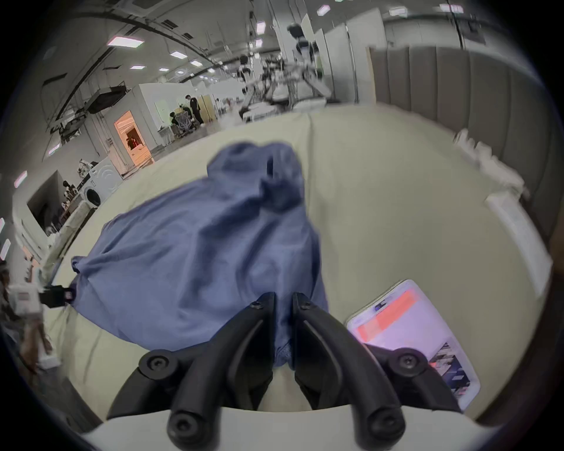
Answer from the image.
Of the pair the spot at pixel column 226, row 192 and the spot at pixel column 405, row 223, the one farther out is the spot at pixel column 226, row 192.
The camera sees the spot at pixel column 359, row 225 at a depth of 0.162 metres.
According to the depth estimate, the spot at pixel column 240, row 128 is 0.695 metres from the camera.
